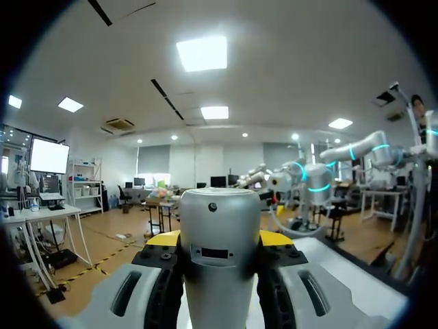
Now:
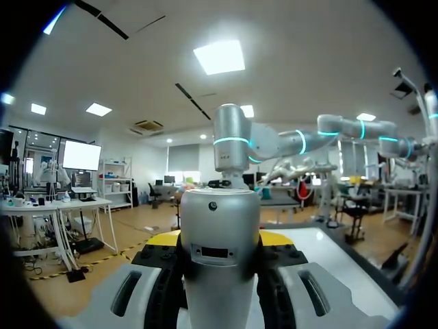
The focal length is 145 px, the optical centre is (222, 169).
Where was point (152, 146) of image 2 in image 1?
[123, 146]
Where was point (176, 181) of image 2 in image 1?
[146, 183]
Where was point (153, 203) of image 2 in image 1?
[124, 208]
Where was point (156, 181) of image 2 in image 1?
[126, 184]
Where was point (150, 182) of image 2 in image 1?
[120, 185]
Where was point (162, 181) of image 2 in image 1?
[132, 184]
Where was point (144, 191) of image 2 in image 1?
[114, 194]
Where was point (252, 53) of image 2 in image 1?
[237, 52]
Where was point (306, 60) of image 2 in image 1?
[291, 64]
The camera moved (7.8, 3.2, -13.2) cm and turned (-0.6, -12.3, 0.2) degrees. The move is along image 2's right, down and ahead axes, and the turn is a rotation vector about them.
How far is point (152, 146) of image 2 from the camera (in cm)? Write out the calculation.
Same point in image 1: (123, 146)
Lens distortion: too large to triangulate
Depth by eye ≈ 531.9 cm
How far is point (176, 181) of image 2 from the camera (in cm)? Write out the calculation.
Same point in image 1: (146, 183)
Lens distortion: too large to triangulate
Depth by eye ≈ 546.1 cm
